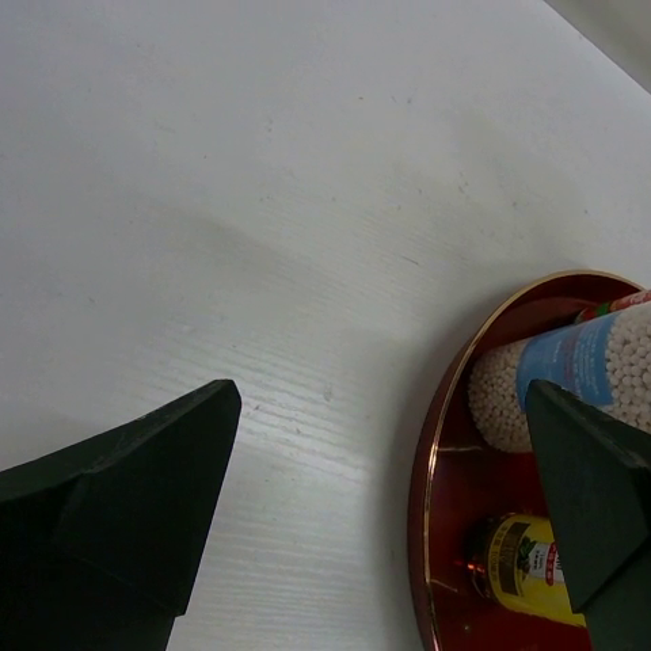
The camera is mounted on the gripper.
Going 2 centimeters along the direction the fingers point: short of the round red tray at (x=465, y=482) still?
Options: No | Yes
Yes
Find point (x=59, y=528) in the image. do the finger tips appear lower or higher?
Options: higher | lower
higher
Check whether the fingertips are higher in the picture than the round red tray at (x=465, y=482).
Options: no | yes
yes
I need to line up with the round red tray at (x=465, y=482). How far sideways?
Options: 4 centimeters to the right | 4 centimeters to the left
4 centimeters to the right
